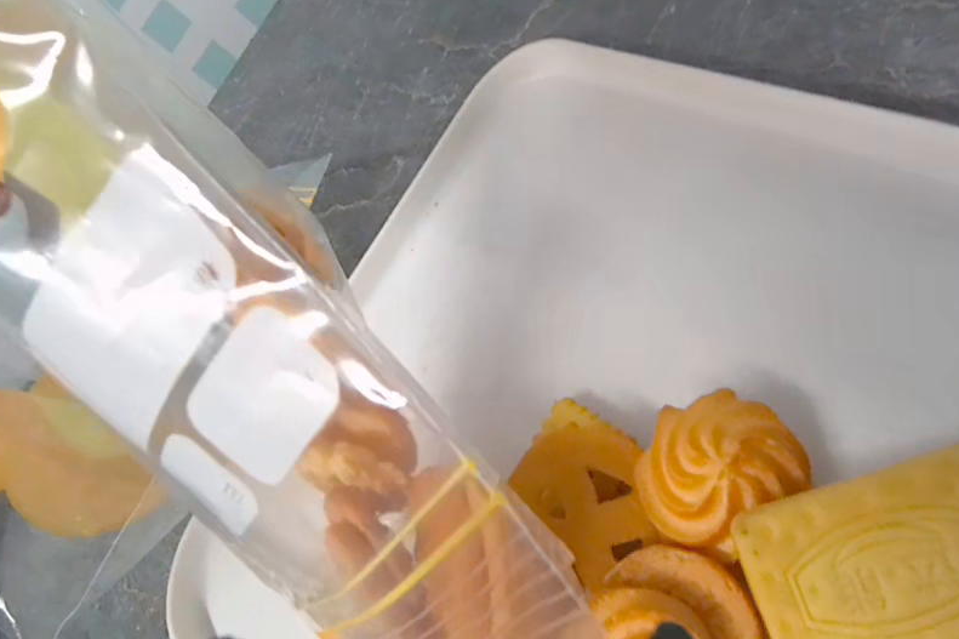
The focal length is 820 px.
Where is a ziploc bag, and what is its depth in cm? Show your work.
Pixel: (98, 212)
Opposite edges: (5, 323), (211, 116)
Size in the image = √((211 − 5)² + (323 − 116)²) = 292 px
Real size ≈ 5.0 cm
Depth = focal length × real size / size in the image = 820 × 5.0 / 292 = 14.0 cm
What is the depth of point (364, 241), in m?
0.387
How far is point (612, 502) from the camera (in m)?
0.220
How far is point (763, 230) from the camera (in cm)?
24.3
